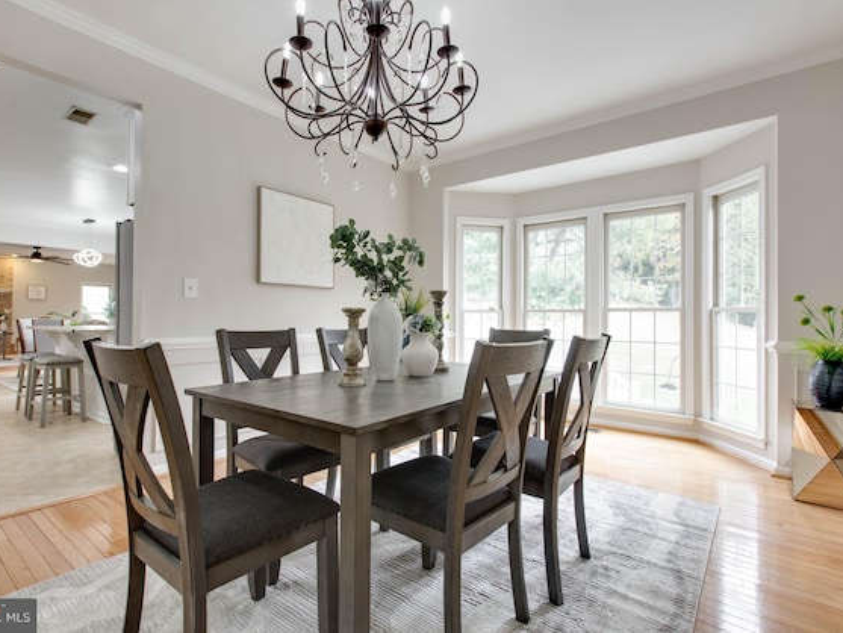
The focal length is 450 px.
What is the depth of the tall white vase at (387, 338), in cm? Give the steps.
Opposite edges: (385, 295), (385, 381)
Real size ≈ 36.5 cm
Apparent size = 381 - 295 = 86 px
Distance from the camera = focal length · real size / apparent size = 450 · 36.5 / 86 = 191.0 cm
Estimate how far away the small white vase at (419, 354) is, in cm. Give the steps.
Opposite edges: (419, 332), (419, 377)
Real size ≈ 20.8 cm
Apparent size = 377 - 332 = 45 px
Distance from the camera = focal length · real size / apparent size = 450 · 20.8 / 45 = 208.0 cm
